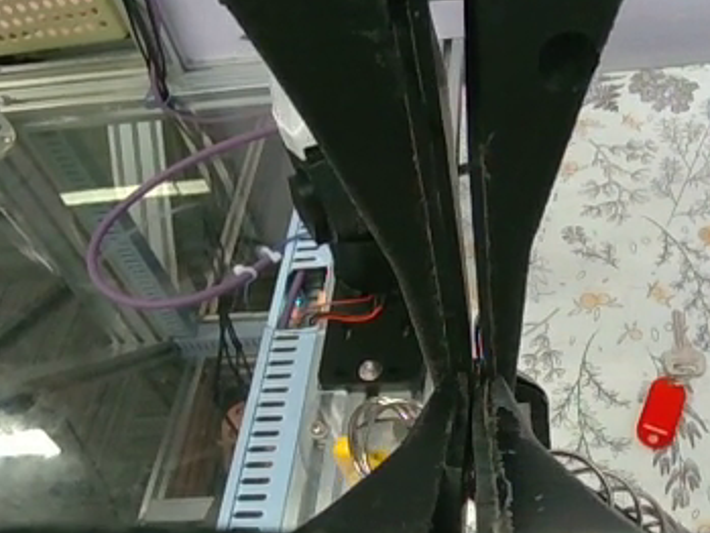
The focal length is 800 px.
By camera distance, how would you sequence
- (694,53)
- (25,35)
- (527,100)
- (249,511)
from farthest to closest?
(25,35), (694,53), (249,511), (527,100)

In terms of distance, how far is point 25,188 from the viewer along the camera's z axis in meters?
0.77

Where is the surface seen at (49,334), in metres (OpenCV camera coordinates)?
(-0.225, 0.051, 0.632)

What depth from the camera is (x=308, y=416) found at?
52.1 centimetres

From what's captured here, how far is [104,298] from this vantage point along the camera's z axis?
647 mm

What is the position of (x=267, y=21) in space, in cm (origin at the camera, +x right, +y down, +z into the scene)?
(-1.0, -2.8, 9.4)

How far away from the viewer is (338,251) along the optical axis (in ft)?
1.76

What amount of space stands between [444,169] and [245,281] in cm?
50.4

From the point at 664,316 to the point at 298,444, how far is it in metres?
0.25

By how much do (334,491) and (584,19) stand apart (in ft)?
1.38

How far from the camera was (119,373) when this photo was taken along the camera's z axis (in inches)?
23.23

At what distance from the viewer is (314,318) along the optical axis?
0.58 metres

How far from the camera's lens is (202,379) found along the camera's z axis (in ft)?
1.86

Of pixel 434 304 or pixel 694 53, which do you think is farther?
pixel 694 53

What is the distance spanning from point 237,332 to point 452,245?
47.5 centimetres

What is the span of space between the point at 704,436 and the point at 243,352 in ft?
1.03

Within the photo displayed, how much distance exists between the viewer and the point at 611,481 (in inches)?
17.30

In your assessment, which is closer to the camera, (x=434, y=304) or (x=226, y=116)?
(x=434, y=304)

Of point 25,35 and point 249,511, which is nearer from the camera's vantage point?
point 249,511

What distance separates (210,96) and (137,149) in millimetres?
90

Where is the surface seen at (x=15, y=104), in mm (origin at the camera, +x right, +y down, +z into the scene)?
(-341, -164, 873)

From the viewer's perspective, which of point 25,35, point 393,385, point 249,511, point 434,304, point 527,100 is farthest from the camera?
point 25,35

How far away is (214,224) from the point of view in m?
0.68
